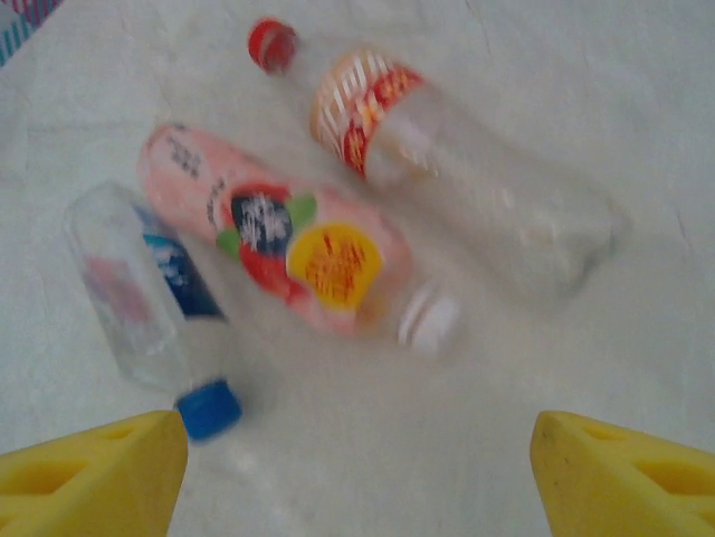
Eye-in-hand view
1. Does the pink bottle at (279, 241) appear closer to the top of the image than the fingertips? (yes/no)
yes
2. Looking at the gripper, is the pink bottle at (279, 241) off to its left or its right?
left
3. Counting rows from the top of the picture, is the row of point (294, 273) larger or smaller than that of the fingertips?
smaller
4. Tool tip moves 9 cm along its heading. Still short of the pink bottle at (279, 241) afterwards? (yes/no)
yes
